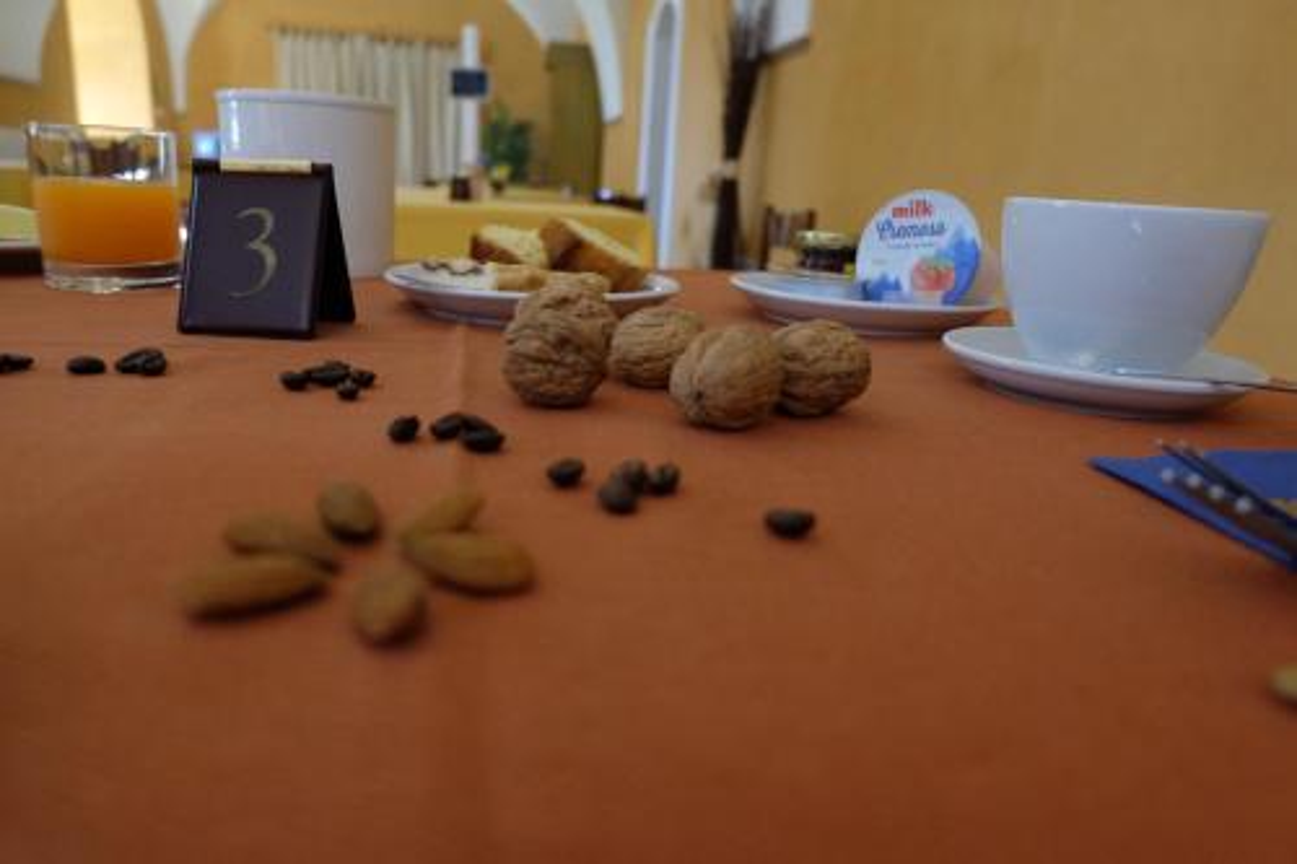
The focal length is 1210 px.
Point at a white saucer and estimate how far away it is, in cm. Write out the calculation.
Location: (1095, 385)
Edges: (948, 348), (1267, 380)
Apparent size = √((1267 - 948)² + (380 - 348)²) = 321 px
Physical size ≈ 13.0 cm
Distance = focal length × physical size / apparent size = 1210 × 13.0 / 321 = 49.0 cm
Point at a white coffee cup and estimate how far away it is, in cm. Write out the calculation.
Location: (1124, 278)
Edges: (1005, 284), (1249, 273)
Apparent size = √((1249 - 1005)² + (284 - 273)²) = 244 px
Physical size ≈ 9.9 cm
Distance = focal length × physical size / apparent size = 1210 × 9.9 / 244 = 49.1 cm
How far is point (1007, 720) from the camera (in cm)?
28.2
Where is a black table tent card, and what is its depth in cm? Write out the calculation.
Location: (263, 250)
Edges: (258, 162), (271, 336)
Apparent size = √((271 - 258)² + (336 - 162)²) = 174 px
Physical size ≈ 8.2 cm
Distance = focal length × physical size / apparent size = 1210 × 8.2 / 174 = 57.0 cm
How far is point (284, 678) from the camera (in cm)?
28.1
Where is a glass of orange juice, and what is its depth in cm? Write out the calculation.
Location: (105, 206)
Edges: (71, 125), (138, 286)
Apparent size = √((138 - 71)² + (286 - 125)²) = 174 px
Physical size ≈ 9.6 cm
Distance = focal length × physical size / apparent size = 1210 × 9.6 / 174 = 66.8 cm
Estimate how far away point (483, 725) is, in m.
0.27
